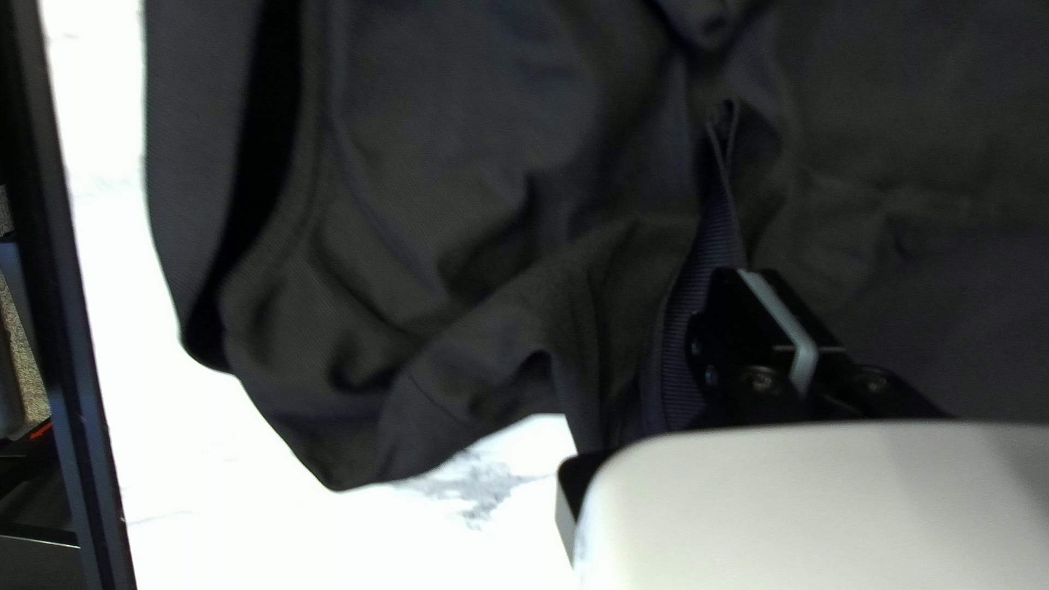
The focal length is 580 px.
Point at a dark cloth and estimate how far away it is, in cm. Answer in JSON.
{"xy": [428, 175], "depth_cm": 17.4}
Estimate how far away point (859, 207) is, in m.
0.196
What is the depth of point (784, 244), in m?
0.196
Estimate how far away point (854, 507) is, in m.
0.069
